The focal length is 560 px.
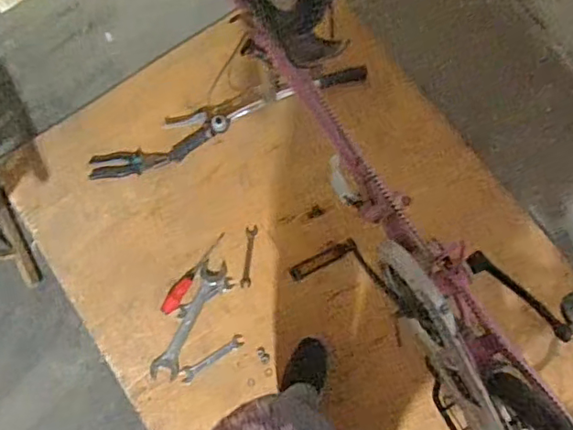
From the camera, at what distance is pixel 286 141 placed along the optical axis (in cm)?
132.3

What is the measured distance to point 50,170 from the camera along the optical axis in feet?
4.416

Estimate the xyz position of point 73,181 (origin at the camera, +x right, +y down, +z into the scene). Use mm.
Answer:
(-506, -79, 1334)

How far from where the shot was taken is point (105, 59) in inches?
56.92

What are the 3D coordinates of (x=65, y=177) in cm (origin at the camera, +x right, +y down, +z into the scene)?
(-52.6, -8.8, 133.7)

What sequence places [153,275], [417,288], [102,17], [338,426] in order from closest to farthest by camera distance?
[417,288] < [338,426] < [153,275] < [102,17]

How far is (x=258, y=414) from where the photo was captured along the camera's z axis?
750 mm

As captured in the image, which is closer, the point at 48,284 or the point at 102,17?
the point at 48,284

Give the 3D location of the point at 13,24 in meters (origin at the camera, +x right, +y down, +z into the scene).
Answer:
(-0.729, -0.509, 1.498)

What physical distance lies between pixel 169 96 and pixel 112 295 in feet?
1.639

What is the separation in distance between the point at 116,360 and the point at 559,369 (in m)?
0.950

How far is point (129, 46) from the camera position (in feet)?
4.724

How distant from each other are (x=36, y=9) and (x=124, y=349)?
0.939 m

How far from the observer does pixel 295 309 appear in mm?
1247

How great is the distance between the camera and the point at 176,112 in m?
1.376

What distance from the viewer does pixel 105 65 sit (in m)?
1.438

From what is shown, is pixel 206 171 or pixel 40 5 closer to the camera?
pixel 206 171

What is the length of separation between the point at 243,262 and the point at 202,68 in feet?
1.621

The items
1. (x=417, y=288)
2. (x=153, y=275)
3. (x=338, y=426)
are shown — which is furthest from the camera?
(x=153, y=275)

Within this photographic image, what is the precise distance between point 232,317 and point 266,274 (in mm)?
121

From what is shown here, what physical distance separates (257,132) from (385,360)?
0.598m

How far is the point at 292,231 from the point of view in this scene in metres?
1.294

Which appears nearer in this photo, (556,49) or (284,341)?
(284,341)
